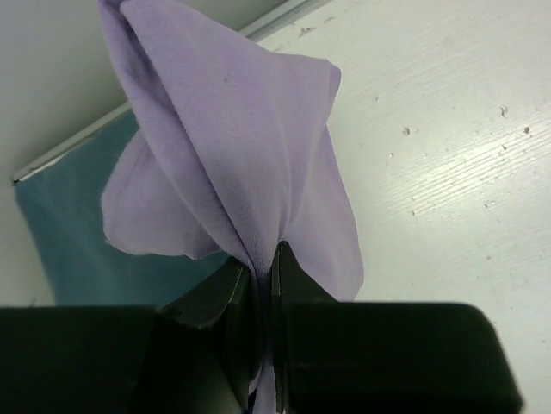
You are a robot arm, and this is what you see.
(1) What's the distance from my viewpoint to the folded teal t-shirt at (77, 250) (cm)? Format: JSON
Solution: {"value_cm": 32.3}
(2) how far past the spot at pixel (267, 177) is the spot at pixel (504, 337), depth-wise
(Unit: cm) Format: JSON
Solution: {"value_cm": 16.8}
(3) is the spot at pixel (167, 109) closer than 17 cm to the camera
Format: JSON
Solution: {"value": true}
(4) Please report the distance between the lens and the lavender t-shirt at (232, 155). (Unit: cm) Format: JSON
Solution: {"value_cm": 14.0}
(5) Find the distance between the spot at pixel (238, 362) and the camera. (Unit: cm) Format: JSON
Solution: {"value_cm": 8.6}
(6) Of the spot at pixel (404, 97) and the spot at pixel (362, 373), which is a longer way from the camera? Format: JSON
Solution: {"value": "spot at pixel (404, 97)"}
